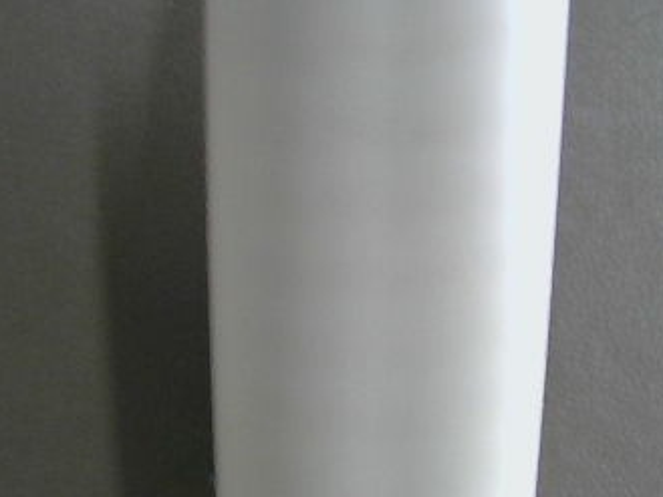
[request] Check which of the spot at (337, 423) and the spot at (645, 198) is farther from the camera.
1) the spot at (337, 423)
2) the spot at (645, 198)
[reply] 2
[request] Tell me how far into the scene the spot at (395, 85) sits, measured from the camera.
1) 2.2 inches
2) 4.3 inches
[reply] 2
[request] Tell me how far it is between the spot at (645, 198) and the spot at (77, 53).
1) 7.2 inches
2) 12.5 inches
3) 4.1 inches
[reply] 3
